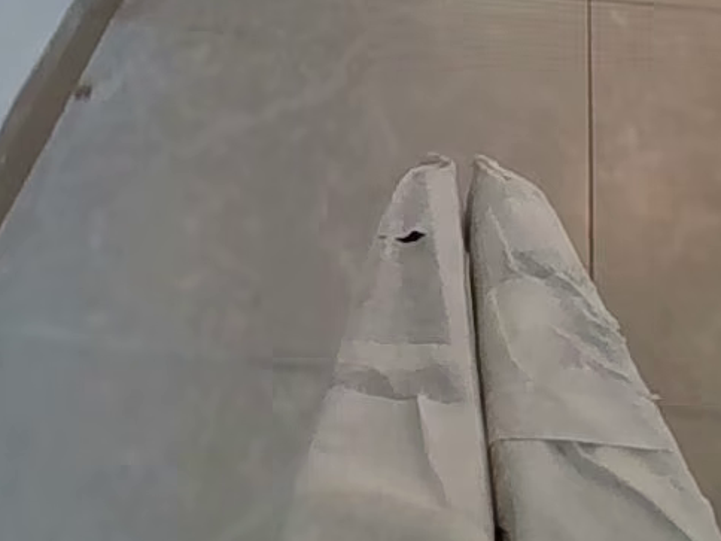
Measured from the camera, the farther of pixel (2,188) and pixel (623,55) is pixel (623,55).
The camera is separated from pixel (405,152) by 106.9 cm.
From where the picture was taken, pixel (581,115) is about 113.8 cm away.
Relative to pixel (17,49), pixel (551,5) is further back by 23.2 cm.
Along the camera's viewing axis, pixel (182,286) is 97.8 cm out.
